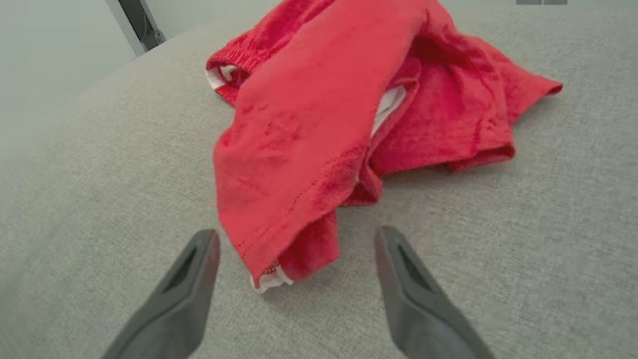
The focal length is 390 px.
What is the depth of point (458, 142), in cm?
19.3
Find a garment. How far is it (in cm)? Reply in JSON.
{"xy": [328, 122], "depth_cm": 16.5}
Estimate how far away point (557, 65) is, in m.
0.25
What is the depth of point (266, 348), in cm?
18.1
